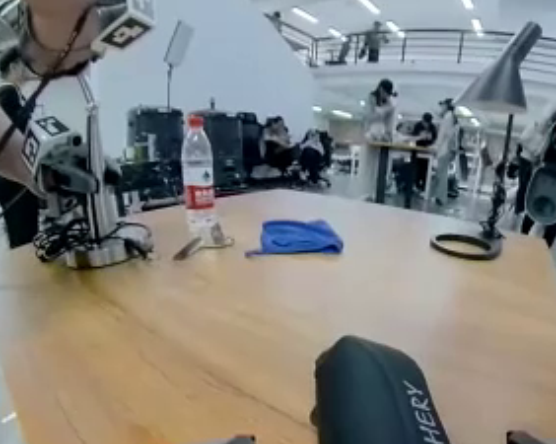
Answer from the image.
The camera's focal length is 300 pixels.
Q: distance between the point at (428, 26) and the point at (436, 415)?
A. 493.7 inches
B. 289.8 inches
B
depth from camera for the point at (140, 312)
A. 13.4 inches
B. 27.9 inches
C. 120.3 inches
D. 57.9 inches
A
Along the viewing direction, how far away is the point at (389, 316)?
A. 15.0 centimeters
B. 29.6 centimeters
B
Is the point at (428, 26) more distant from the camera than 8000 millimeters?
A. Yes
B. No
B
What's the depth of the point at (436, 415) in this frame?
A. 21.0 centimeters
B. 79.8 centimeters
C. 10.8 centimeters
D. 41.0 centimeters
C
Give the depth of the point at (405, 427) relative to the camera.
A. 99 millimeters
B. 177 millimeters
A
